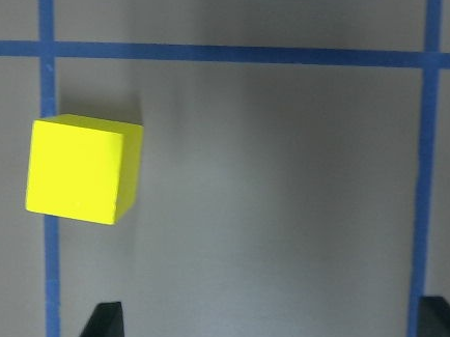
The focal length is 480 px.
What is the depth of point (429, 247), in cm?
30.7
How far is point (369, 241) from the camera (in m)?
0.31
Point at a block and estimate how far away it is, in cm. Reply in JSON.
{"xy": [85, 157], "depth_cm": 25.6}
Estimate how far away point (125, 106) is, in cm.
30.5
